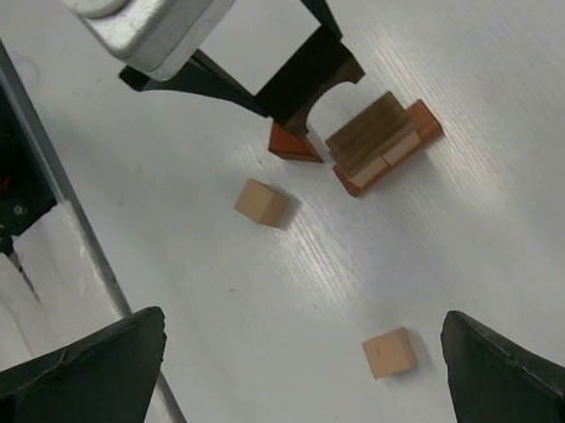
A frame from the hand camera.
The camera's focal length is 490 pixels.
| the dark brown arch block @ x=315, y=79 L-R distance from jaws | right 0.2 centimetres |
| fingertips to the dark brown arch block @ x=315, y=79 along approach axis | 17.8 centimetres |
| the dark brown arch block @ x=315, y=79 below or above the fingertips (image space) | above |
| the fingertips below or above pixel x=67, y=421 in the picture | above |
